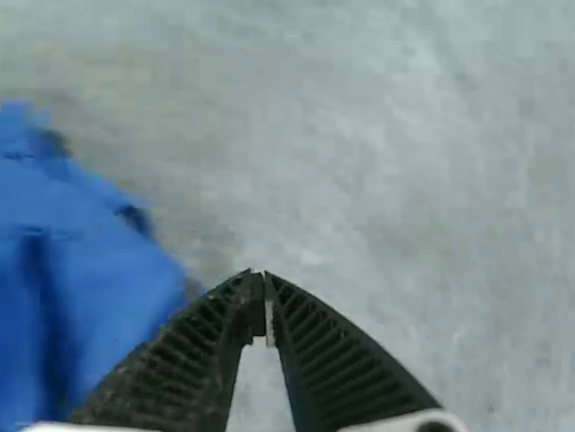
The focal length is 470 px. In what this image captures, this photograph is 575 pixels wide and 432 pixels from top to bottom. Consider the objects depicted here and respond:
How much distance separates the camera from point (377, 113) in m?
0.20

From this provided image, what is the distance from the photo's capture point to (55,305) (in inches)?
6.07

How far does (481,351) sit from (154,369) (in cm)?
17.1

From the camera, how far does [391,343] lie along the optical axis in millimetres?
211

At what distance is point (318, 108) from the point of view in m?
0.20

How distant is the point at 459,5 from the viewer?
199 millimetres

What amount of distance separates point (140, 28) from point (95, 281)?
99 millimetres

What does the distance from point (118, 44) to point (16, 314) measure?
0.348 ft

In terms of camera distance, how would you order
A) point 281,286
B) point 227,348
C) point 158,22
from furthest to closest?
point 158,22, point 281,286, point 227,348

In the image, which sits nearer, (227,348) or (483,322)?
(227,348)

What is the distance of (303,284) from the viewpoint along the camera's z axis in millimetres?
204

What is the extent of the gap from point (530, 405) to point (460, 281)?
71 millimetres

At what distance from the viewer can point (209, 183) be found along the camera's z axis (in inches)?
7.69

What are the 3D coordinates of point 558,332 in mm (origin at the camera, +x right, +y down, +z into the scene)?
(127, 54, 220)

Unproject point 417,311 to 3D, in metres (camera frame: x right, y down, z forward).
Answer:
(0.058, 0.043, 0.211)

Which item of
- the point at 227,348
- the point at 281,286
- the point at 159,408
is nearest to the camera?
the point at 159,408

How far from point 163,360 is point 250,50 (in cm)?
13.6

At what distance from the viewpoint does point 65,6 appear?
184 millimetres

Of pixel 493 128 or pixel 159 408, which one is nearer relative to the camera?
pixel 159 408

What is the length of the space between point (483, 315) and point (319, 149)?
4.19 inches

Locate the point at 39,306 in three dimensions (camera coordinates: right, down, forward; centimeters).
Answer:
(-8.0, 2.9, 15.4)

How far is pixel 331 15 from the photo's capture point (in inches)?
7.65

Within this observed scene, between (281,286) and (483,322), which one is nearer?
(281,286)
